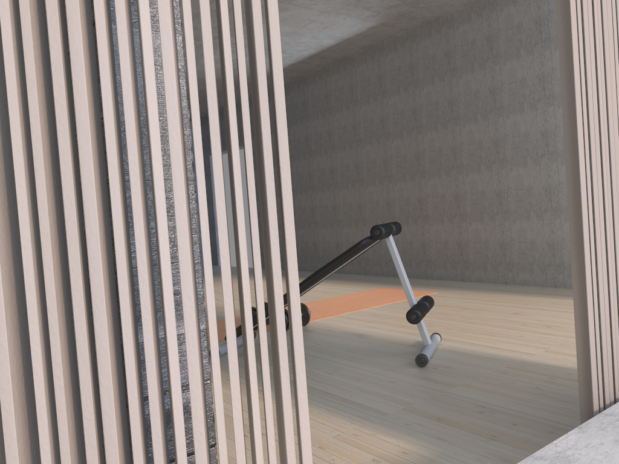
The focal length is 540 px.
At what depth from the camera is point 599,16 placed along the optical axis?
1480 millimetres

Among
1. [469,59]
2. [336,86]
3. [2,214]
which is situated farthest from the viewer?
[336,86]

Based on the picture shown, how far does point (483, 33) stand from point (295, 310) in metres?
5.14

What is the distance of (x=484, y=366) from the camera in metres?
2.70

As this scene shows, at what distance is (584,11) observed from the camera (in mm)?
1430

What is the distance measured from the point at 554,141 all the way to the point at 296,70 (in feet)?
11.9

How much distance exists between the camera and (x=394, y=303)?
4667 millimetres

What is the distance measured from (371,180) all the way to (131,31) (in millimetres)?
5985

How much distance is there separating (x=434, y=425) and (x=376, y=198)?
4.70 meters

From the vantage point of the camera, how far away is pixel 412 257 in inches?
243

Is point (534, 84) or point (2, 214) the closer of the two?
point (2, 214)

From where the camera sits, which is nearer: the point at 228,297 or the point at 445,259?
the point at 228,297

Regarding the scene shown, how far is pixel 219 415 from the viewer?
29.7 inches

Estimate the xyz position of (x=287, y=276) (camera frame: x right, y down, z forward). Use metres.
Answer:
(-0.04, 0.07, 0.85)

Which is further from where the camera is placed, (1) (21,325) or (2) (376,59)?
(2) (376,59)

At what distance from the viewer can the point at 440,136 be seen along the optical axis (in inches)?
225

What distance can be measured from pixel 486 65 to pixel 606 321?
4.29 meters

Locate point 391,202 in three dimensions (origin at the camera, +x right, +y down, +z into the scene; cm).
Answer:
(97, -35, 638)

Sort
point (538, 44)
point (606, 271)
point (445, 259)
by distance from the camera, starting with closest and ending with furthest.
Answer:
point (606, 271) → point (538, 44) → point (445, 259)

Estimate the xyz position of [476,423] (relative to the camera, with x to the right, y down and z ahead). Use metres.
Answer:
(0.63, 0.72, 2.01)

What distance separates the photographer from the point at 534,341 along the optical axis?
311 cm

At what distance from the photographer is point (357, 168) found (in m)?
6.80

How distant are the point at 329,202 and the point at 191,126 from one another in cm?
421
